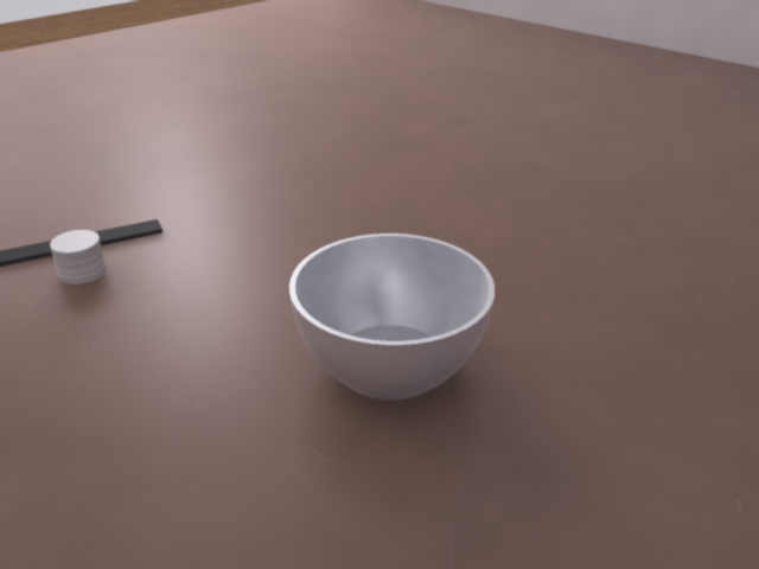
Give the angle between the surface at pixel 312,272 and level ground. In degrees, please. 84
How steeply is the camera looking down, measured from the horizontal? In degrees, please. 33
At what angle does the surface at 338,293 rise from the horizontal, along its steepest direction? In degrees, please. 67
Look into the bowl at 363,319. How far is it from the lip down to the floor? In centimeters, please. 4.6
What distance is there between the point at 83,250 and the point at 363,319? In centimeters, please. 17.4
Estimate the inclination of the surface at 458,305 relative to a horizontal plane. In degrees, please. 66
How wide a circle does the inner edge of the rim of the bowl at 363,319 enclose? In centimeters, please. 9.3
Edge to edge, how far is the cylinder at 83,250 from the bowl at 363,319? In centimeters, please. 14.9
